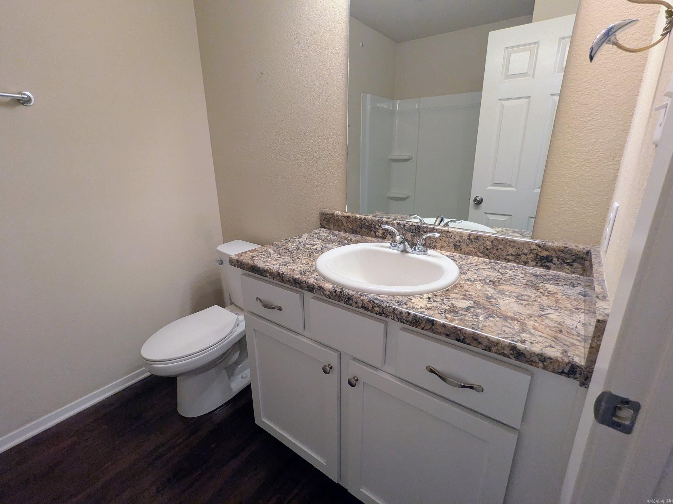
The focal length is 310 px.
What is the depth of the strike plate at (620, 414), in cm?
45.3
